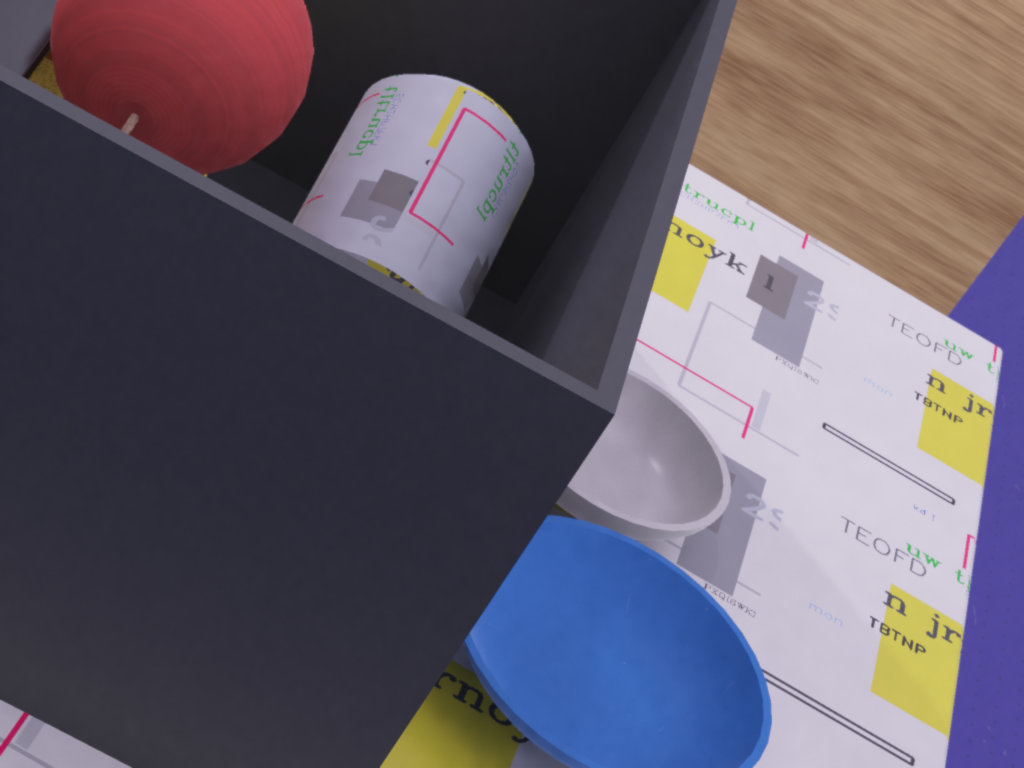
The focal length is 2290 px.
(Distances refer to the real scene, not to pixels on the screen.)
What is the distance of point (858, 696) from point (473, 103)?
0.241m

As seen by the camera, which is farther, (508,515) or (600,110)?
(600,110)

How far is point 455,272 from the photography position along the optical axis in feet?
2.285

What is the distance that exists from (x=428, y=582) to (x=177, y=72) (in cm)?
16.9

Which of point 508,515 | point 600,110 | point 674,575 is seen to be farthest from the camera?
point 600,110

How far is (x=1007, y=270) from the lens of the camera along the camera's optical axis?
2.668 m

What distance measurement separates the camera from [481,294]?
84.7 cm

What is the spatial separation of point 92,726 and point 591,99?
0.310m

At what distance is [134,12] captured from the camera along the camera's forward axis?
62.6 centimetres

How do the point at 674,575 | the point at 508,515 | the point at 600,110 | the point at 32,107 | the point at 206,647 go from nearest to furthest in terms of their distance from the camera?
1. the point at 32,107
2. the point at 508,515
3. the point at 206,647
4. the point at 674,575
5. the point at 600,110

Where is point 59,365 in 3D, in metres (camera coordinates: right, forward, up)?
(-0.107, 0.540, 0.004)

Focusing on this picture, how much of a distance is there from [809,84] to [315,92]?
1.385ft

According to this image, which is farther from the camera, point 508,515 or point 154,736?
point 154,736

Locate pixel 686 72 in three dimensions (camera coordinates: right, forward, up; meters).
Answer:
(0.053, 0.699, 0.095)

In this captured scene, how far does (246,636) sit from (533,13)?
29.9cm

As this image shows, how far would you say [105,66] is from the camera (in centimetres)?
63.2

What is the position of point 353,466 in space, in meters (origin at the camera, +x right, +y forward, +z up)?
(-0.037, 0.539, -0.019)

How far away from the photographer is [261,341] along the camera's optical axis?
52.5 centimetres

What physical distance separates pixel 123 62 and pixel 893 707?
0.345m

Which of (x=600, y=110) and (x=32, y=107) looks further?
(x=600, y=110)

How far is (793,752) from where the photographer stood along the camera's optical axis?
0.738 metres

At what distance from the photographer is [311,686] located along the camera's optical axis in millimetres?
577

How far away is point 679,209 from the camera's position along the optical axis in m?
0.973
